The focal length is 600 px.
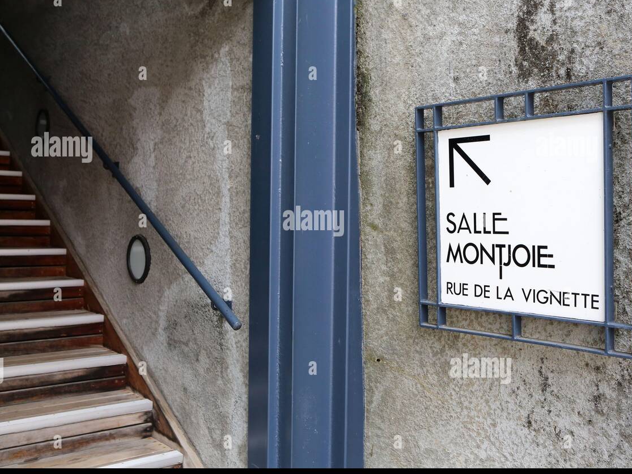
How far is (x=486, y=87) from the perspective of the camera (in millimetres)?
1824

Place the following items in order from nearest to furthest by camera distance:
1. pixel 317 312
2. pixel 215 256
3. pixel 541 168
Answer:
pixel 541 168 < pixel 317 312 < pixel 215 256

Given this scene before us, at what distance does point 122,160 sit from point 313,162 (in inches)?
58.3

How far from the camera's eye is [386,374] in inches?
83.3

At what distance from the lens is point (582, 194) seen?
1.56 metres

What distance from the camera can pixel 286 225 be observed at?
2.23 m

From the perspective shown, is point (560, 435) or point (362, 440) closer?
point (560, 435)

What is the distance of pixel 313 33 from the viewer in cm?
221

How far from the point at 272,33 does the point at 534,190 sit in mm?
1121

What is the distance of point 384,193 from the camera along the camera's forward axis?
212 centimetres

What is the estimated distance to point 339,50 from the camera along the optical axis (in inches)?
86.3

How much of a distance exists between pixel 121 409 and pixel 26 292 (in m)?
1.06

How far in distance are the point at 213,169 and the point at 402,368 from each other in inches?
45.7

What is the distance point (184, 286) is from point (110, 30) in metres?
1.58

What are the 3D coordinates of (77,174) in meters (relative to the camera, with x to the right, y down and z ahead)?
(-1.51, -0.39, 3.77)

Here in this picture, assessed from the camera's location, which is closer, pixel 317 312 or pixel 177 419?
pixel 317 312

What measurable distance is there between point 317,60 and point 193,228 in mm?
963

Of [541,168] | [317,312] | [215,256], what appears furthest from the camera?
[215,256]

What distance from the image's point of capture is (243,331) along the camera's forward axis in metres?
2.37

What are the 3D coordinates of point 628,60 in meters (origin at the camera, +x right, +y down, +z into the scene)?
(0.79, -0.45, 1.52)

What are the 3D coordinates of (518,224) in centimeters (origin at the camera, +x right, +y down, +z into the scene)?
(57, -4, 169)

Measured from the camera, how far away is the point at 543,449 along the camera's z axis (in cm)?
169

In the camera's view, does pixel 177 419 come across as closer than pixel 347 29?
No
